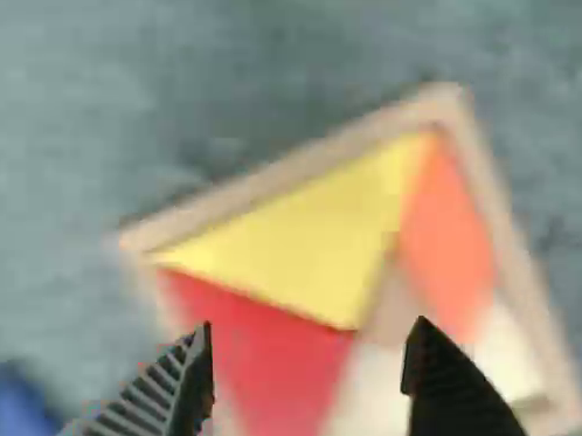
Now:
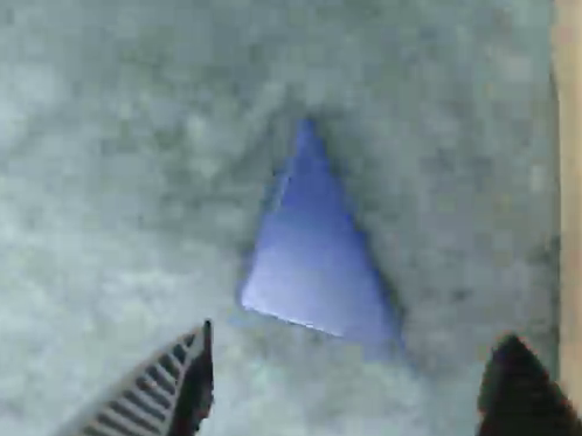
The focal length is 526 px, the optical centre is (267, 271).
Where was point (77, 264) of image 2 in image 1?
out of view
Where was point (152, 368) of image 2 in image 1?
on the gripper
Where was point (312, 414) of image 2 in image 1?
out of view
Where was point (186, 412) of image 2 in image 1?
on the gripper
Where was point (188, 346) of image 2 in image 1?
on the gripper
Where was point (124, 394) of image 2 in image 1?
on the gripper
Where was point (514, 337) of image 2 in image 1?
on the gripper
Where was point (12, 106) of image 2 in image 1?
out of view
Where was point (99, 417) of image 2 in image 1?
on the gripper
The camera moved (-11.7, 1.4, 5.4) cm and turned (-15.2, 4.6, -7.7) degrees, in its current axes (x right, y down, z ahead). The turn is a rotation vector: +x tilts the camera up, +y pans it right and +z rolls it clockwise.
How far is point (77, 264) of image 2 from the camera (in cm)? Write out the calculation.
Same point in image 1: out of view, so can't triangulate
Estimated depth ~ 13.8 cm
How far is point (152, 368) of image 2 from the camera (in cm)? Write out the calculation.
Same point in image 1: it moves with the camera, so can't triangulate
Estimated depth ~ 10.8 cm
